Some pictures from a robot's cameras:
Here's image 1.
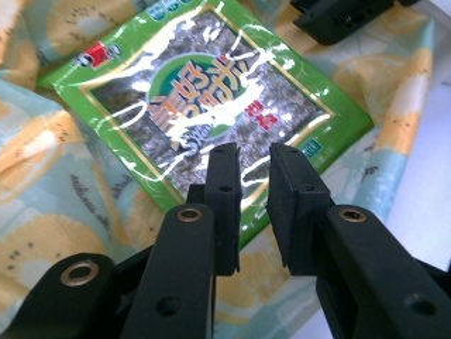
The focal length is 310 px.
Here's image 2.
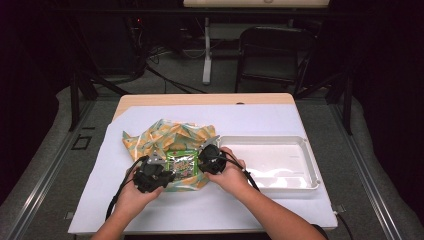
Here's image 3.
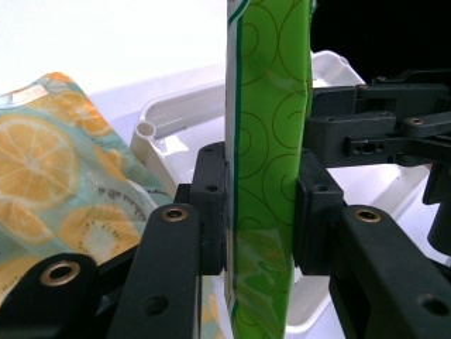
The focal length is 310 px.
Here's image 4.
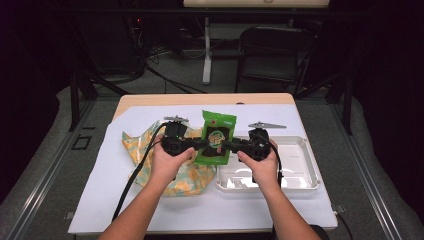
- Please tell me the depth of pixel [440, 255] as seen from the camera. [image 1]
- 151 millimeters
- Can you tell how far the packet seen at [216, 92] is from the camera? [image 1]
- 152 millimeters
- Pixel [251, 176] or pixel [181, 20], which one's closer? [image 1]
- pixel [251, 176]
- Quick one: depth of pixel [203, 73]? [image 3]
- 348 millimeters
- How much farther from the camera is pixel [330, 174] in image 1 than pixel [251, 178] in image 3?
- 52 millimeters
